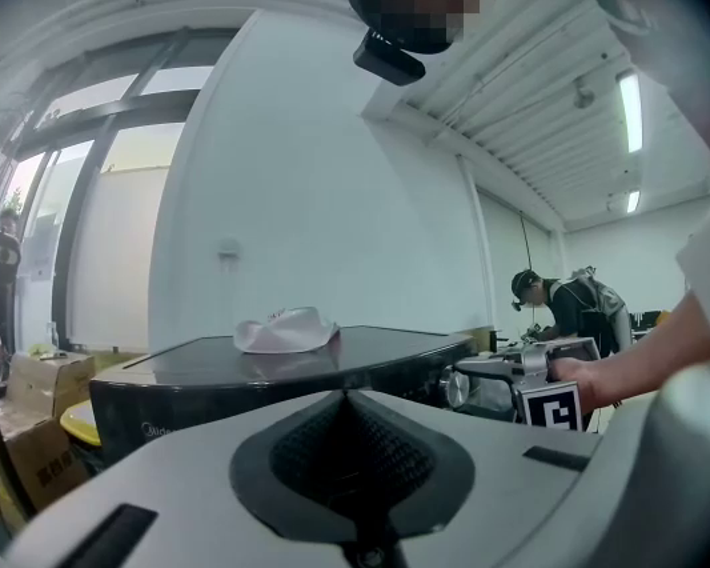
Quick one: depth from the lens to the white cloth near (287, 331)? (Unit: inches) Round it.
13 in
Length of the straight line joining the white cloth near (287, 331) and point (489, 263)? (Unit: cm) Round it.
209 cm
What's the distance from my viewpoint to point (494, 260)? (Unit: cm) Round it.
224 cm
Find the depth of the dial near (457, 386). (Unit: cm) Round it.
26 cm
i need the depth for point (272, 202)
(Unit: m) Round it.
1.02 m
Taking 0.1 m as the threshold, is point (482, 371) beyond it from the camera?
yes
